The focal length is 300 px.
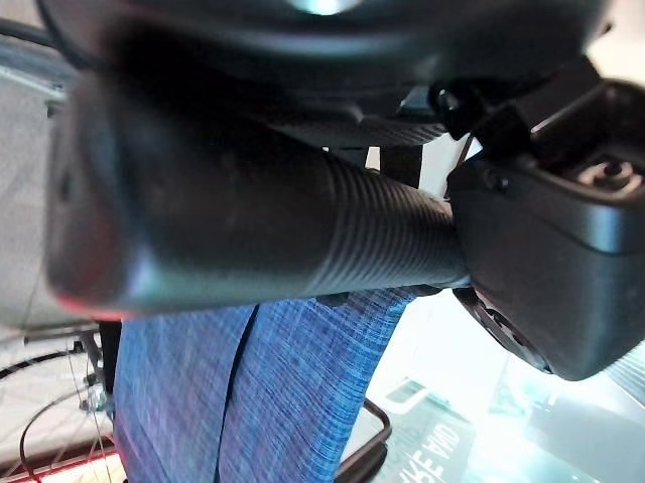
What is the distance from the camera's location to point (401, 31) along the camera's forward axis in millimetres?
43

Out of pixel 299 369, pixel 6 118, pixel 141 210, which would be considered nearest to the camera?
pixel 141 210

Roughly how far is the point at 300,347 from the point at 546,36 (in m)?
0.171

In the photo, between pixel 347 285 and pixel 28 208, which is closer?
pixel 347 285

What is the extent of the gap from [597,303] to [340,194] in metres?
0.053

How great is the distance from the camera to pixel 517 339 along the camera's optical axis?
0.274ft

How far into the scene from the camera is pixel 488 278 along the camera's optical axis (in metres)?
0.078

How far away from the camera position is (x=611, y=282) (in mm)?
55

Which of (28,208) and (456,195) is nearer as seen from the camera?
(456,195)

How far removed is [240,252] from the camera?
0.155 feet

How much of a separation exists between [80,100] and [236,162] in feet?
0.064

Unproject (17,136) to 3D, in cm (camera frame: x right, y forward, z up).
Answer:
(-56.2, 53.3, 20.3)

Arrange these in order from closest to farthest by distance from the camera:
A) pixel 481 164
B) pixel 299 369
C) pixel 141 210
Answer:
pixel 141 210 < pixel 481 164 < pixel 299 369

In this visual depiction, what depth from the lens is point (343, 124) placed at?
0.214 feet

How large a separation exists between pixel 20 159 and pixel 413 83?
777 mm

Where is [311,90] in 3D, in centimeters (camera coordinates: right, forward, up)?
(-0.4, 5.3, 2.8)

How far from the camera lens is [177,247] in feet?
0.136

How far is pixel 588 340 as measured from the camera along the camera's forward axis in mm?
62

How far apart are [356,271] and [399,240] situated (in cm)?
1.3

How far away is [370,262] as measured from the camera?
0.063 m

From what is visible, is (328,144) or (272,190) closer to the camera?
(272,190)

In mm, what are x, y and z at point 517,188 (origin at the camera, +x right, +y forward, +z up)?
(35, 59, 12)

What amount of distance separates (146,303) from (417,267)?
0.187 feet
